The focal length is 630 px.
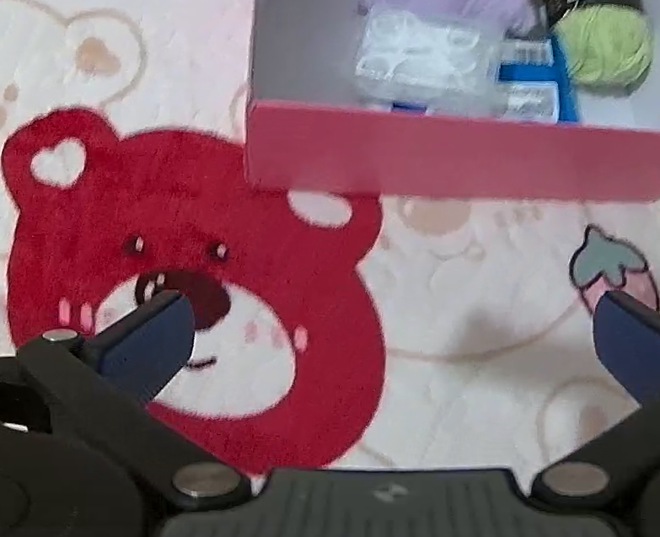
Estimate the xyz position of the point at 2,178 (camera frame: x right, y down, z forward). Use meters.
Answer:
(-0.211, -0.049, 0.363)

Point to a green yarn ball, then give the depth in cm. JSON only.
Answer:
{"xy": [603, 18], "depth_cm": 36.1}

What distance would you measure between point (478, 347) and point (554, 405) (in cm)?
6.0

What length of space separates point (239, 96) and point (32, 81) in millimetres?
146

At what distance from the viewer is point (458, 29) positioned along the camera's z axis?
38.2 cm

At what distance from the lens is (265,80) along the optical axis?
395mm

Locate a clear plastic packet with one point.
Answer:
[431, 56]

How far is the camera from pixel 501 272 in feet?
1.258

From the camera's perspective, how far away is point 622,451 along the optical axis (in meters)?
0.067

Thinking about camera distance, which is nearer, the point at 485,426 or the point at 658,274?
the point at 485,426

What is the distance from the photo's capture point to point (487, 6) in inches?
14.98

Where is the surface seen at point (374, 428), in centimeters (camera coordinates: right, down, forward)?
(2.4, 9.1, 35.0)

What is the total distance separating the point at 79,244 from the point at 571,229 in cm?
31.0

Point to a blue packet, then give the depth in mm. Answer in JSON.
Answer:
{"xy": [536, 99], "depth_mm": 382}

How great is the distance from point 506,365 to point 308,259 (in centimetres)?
13.4

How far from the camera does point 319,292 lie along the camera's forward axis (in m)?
0.368

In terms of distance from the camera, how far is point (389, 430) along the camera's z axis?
0.350 meters

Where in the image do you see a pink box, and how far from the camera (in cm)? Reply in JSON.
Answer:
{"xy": [490, 162], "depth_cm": 33.3}

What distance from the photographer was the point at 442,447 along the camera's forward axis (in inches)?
13.76
